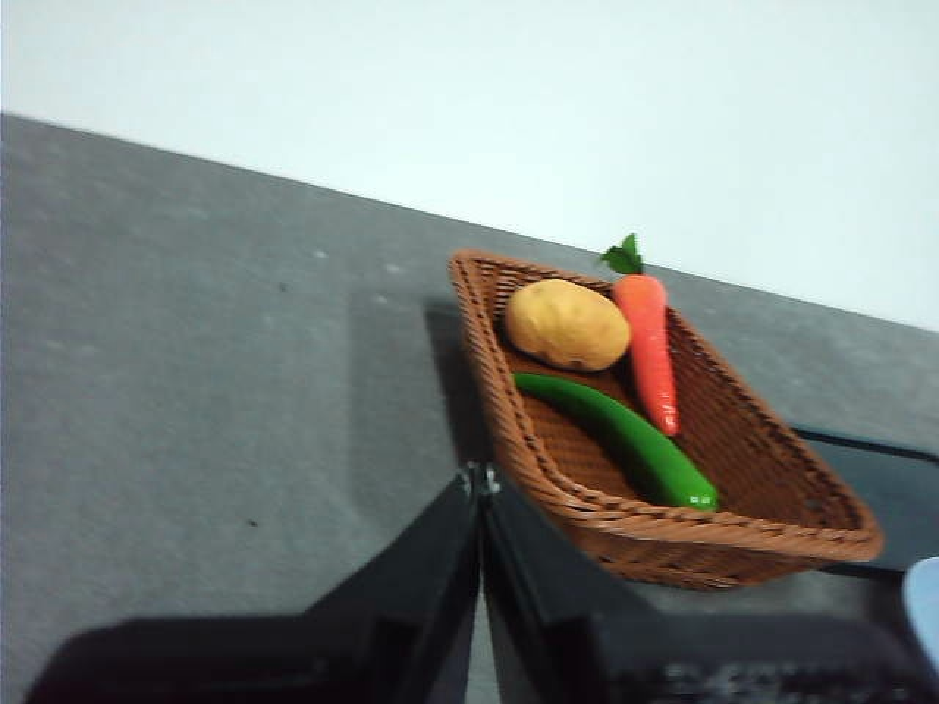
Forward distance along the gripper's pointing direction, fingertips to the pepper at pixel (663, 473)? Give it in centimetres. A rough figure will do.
20
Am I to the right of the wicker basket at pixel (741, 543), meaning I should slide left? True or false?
false
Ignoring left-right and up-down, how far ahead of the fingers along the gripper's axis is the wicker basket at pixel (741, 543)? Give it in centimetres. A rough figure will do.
13
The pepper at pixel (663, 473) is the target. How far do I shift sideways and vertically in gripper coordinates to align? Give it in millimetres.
98 to the right, 114 down
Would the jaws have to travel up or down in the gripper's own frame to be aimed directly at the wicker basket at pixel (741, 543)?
down
